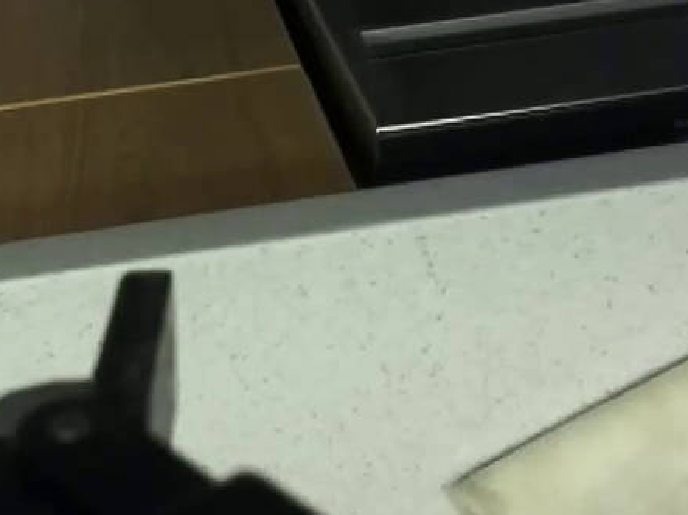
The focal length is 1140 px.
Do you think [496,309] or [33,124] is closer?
[496,309]

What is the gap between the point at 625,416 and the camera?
1.610 ft

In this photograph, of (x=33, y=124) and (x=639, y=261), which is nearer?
(x=639, y=261)

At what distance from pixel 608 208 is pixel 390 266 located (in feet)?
0.280

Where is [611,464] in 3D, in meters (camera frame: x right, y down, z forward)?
(0.111, 0.086, 0.500)

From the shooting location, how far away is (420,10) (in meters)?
0.598

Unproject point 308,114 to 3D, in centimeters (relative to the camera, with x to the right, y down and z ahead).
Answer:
(-1.8, -7.0, 54.9)

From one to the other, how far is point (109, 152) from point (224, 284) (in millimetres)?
136

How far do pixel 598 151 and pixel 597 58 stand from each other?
0.054 m

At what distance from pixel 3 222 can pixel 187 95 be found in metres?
0.142

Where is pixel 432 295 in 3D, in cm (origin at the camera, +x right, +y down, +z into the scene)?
(3.4, 1.4, 44.9)

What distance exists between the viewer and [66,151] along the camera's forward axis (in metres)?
0.536

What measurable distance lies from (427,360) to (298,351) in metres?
0.053

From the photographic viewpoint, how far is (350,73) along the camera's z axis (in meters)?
0.534

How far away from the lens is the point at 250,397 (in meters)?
0.458

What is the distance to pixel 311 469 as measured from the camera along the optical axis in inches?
19.01

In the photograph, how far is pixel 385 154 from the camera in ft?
1.586

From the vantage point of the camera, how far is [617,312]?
469 millimetres

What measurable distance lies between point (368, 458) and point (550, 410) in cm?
7.8

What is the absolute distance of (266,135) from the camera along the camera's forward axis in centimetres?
53.2
